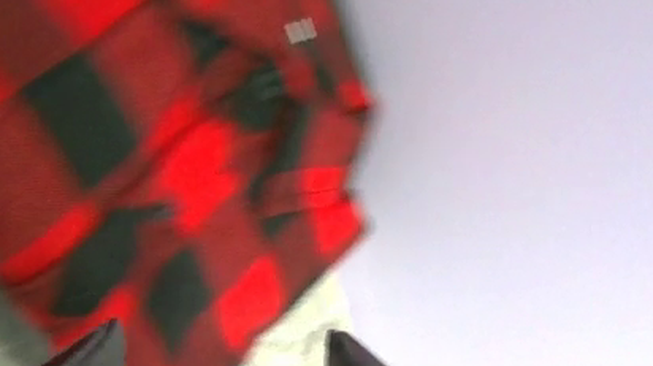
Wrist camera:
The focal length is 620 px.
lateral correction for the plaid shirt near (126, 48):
left
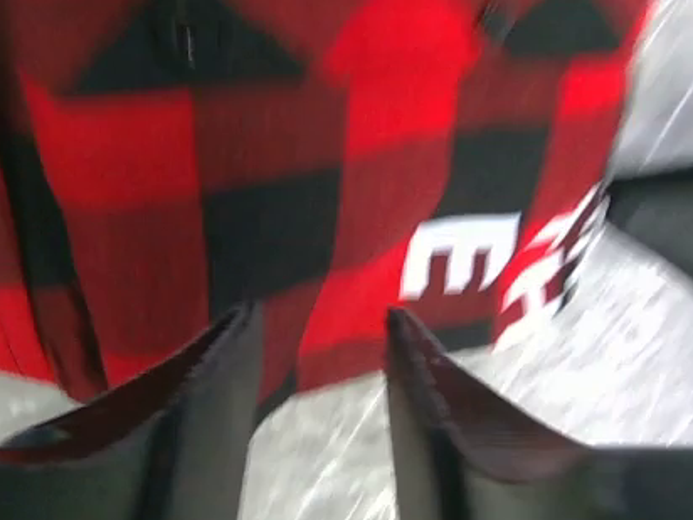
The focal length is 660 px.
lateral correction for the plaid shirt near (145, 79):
left
